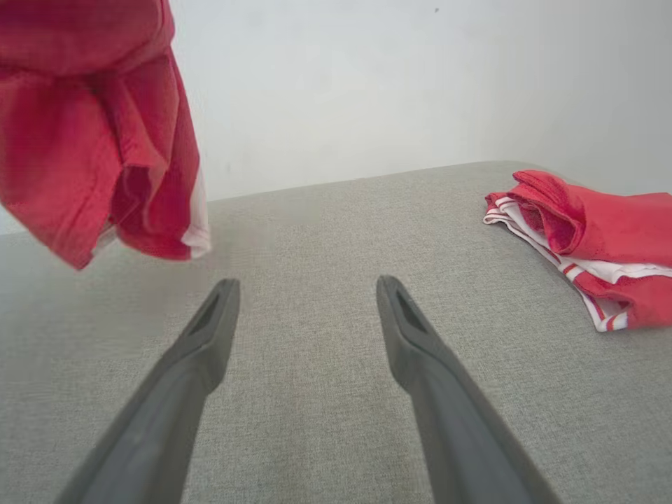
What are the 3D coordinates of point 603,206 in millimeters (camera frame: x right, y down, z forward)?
(205, -35, 271)

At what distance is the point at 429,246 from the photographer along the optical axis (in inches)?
12.10

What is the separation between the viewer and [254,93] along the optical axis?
23.70 inches

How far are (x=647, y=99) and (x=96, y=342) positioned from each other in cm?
93.1

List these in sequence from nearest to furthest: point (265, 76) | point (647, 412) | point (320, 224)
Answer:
1. point (647, 412)
2. point (320, 224)
3. point (265, 76)

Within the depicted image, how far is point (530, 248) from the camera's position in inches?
11.58

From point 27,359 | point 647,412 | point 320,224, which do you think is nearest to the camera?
point 647,412

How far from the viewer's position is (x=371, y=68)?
601 millimetres

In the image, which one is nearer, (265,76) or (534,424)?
(534,424)

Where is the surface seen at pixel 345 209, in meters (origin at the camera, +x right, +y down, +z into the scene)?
(0.010, -0.047, 0.390)

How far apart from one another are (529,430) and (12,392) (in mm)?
316

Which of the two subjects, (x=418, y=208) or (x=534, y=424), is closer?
(x=534, y=424)

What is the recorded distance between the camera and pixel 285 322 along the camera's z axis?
0.241 m

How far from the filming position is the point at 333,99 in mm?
618

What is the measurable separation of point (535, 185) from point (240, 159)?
501 millimetres

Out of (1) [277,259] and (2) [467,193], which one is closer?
(1) [277,259]

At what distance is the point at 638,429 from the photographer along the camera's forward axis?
16.7 centimetres

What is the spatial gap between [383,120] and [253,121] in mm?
234

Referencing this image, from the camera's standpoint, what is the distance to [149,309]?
0.859 ft

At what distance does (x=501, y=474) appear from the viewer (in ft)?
0.174

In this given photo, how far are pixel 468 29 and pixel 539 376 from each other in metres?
0.592

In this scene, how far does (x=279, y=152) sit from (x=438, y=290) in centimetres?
48.2

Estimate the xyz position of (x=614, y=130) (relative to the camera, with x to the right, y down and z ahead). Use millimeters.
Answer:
(534, -233, 681)
